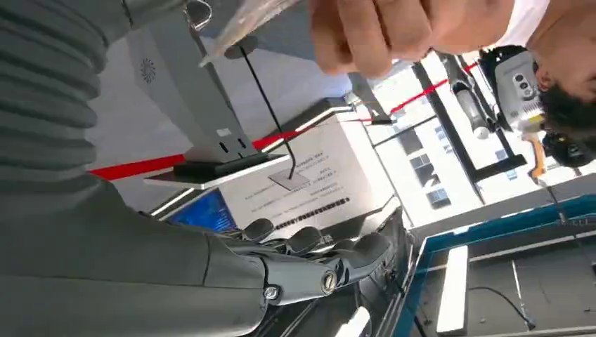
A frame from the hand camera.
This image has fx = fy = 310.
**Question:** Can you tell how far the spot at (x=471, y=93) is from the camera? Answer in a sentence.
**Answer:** The spot at (x=471, y=93) sits 1702 mm from the camera.

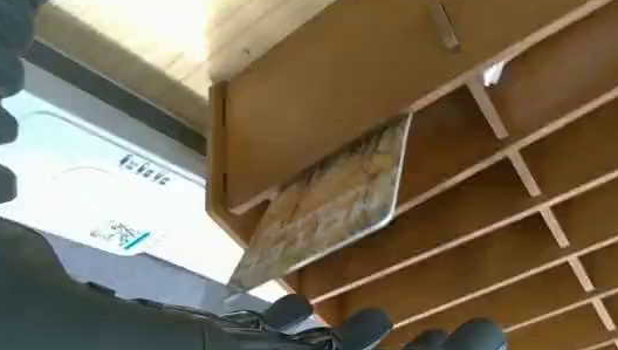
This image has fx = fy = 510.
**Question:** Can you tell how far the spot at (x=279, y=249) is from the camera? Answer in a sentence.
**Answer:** The spot at (x=279, y=249) sits 133 mm from the camera.

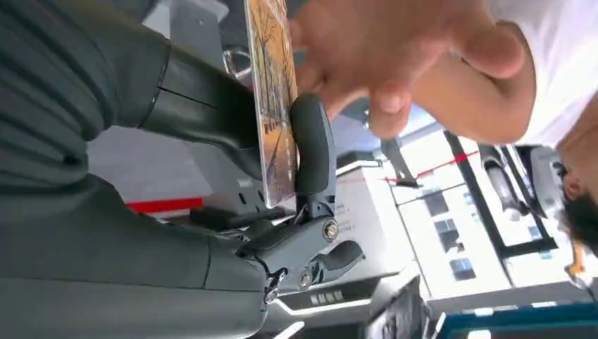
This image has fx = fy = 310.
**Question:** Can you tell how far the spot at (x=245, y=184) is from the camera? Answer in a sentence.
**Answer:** The spot at (x=245, y=184) sits 1214 mm from the camera.

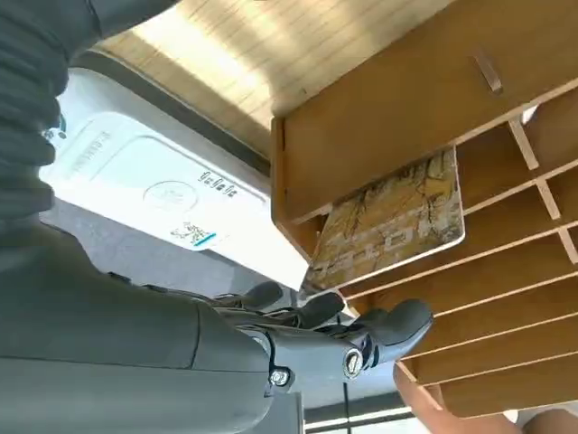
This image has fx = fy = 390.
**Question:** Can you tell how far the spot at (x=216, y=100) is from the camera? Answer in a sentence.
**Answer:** The spot at (x=216, y=100) sits 205 mm from the camera.

